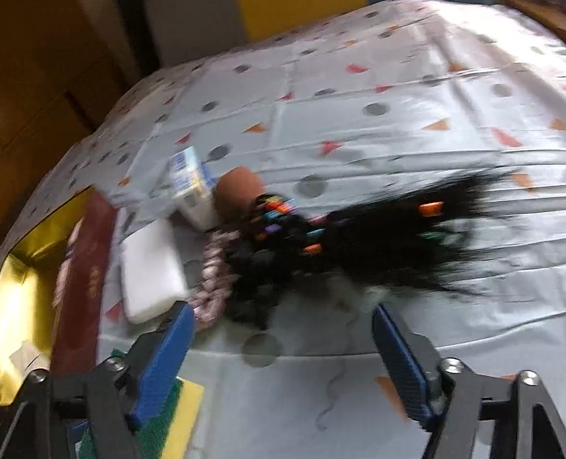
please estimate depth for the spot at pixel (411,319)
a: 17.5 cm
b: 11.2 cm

a

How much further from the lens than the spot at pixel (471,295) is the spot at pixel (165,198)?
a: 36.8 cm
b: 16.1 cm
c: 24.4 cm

b

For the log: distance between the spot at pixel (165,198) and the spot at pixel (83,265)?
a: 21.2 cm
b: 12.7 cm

b

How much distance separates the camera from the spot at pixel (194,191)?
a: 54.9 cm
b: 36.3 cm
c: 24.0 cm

c

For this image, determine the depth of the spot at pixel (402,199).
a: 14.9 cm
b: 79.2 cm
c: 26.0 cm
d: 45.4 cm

a

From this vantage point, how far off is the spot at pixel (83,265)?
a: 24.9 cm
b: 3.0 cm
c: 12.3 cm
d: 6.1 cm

a

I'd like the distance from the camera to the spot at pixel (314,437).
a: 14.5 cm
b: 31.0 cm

a

